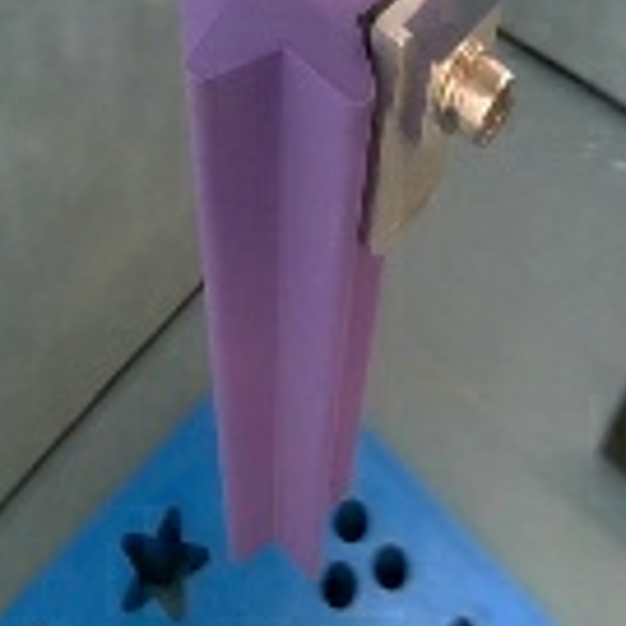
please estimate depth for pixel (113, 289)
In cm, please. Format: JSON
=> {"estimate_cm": 46.1}
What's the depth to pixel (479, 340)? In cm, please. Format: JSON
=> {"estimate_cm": 48.5}
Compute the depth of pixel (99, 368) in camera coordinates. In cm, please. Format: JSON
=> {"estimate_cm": 45.6}
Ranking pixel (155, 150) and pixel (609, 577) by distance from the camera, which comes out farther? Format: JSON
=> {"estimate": "pixel (155, 150)"}
